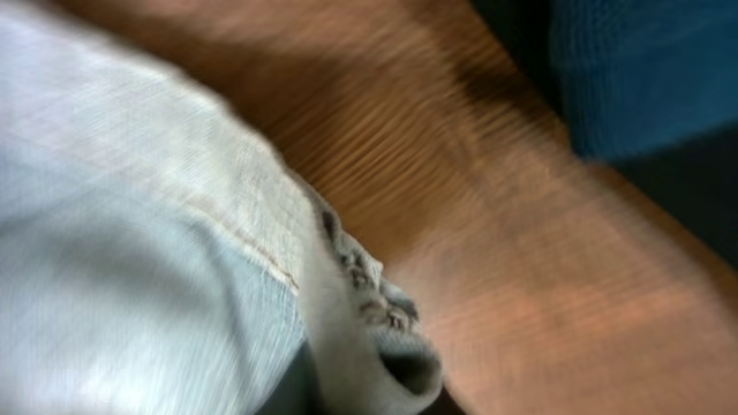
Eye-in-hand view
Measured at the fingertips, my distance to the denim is 6 centimeters.
